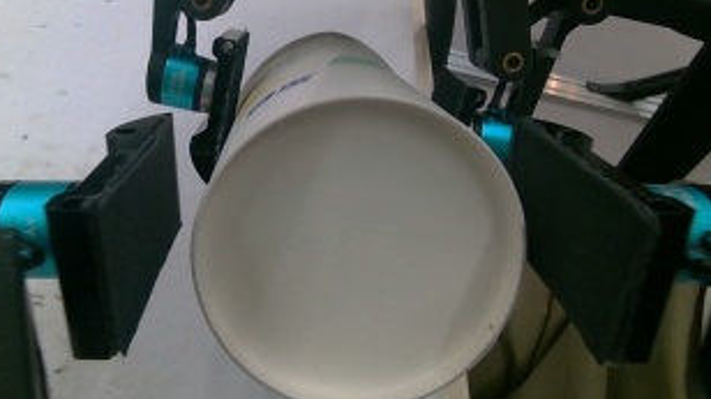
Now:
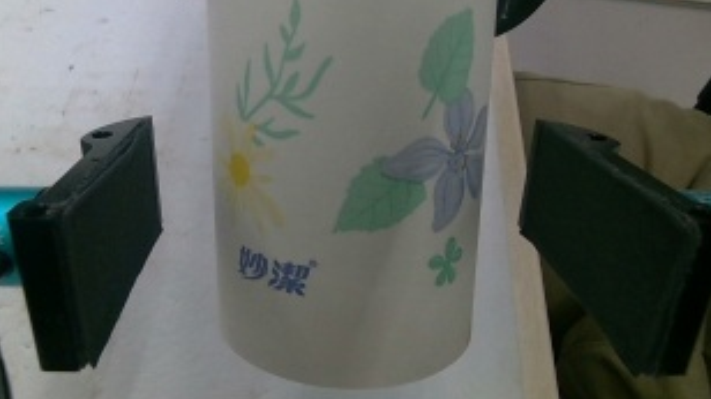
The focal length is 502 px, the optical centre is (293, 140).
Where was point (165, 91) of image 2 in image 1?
hidden
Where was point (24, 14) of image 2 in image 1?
out of view
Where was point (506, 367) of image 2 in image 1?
out of view
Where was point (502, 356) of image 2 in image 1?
out of view
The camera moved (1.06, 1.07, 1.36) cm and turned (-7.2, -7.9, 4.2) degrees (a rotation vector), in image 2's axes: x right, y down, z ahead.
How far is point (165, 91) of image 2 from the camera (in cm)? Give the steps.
In image 1: hidden, so can't triangulate
Estimated depth: about 23.0 cm
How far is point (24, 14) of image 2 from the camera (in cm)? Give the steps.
In image 1: out of view, so can't triangulate
Estimated depth: about 25.8 cm
